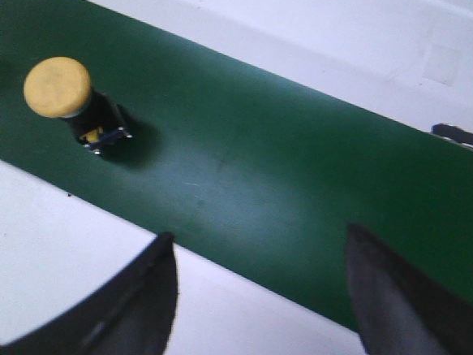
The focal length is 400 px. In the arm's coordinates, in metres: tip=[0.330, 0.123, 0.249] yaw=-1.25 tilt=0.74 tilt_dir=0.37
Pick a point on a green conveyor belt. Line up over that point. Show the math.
Green conveyor belt: pixel (246, 162)
Going straight down, the gripper lands at: (278, 288)
Gap right in the image ≈ -0.019 m
Gap up in the image ≈ 0.088 m
Image right, in the arm's axes = (cos(yaw), sin(yaw)) = (cos(-1.25), sin(-1.25)) = (0.315, -0.949)
Image up, in the arm's axes = (-sin(yaw), cos(yaw)) = (0.949, 0.315)
Move = gap right * image right + gap up * image up = -0.019 * (0.315, -0.949) + 0.088 * (0.949, 0.315) = (0.078, 0.046) m
New position = tip + move = (0.330, 0.123) + (0.078, 0.046) = (0.408, 0.169) m
Distance to move = sqrt(0.078^2 + 0.046^2) = 0.091 m
Already lined up (within 0.02 m)? 0.091 >= 0.02, so no
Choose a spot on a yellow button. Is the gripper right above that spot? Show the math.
Yellow button: pixel (57, 87)
Going straight down, the gripper lands at: (278, 288)
Gap right in the image ≈ -0.120 m
Gap up in the image ≈ 0.109 m
Image right, in the arm's axes = (cos(yaw), sin(yaw)) = (cos(-1.25), sin(-1.25)) = (0.315, -0.949)
Image up, in the arm's axes = (-sin(yaw), cos(yaw)) = (0.949, 0.315)
Move = gap right * image right + gap up * image up = -0.120 * (0.315, -0.949) + 0.109 * (0.949, 0.315) = (0.066, 0.148) m
New position = tip + move = (0.330, 0.123) + (0.066, 0.148) = (0.396, 0.271) m
Distance to move = sqrt(0.066^2 + 0.148^2) = 0.162 m
Lined up (within 0.02 m)? 0.162 >= 0.02, so no
